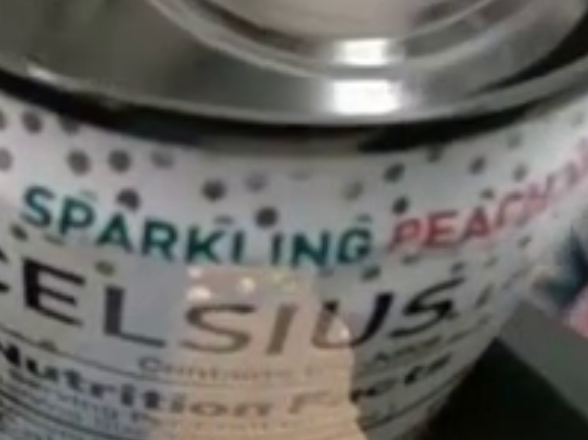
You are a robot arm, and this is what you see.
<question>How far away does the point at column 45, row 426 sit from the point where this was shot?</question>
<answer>It's roughly 2.9 in from the lens.</answer>
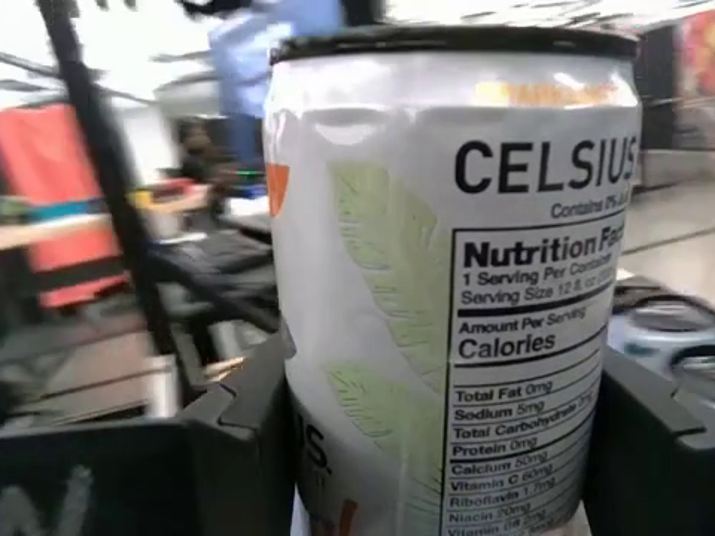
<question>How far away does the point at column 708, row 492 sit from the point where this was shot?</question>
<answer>It's roughly 2.5 in from the lens.</answer>
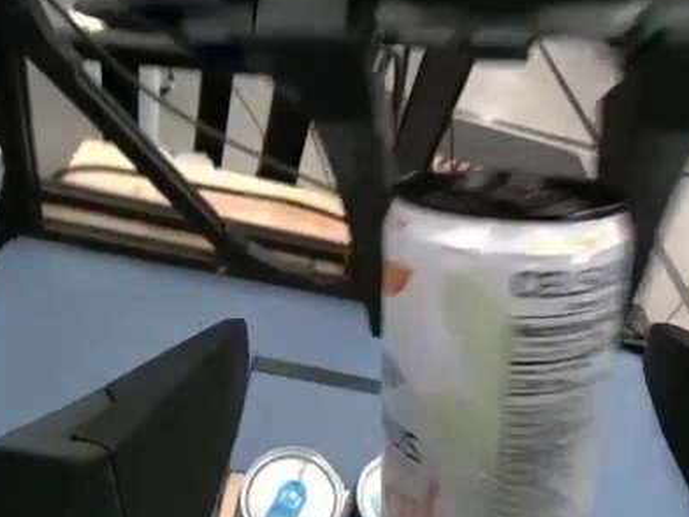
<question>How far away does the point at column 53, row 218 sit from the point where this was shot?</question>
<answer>It's roughly 24.7 in from the lens.</answer>
